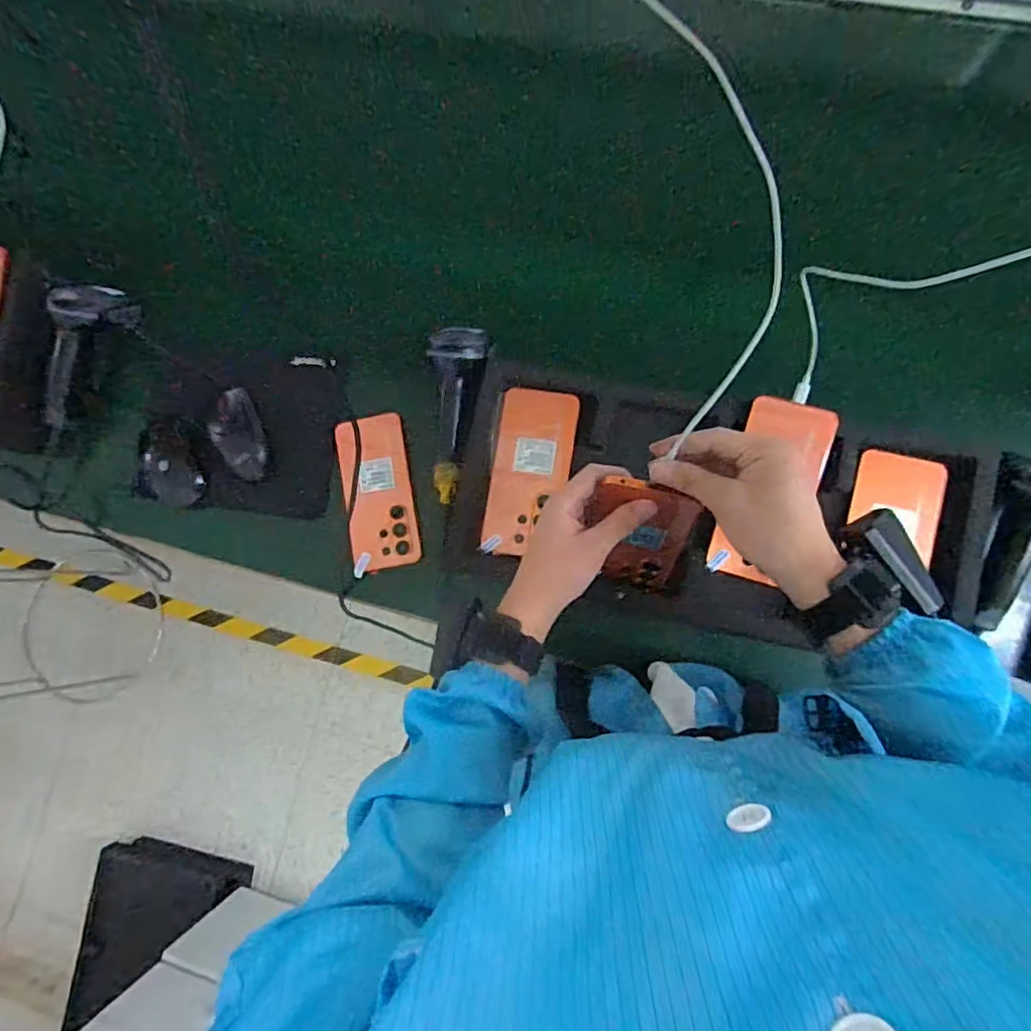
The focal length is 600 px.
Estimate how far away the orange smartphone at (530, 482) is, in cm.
60.3
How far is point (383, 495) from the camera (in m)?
0.66
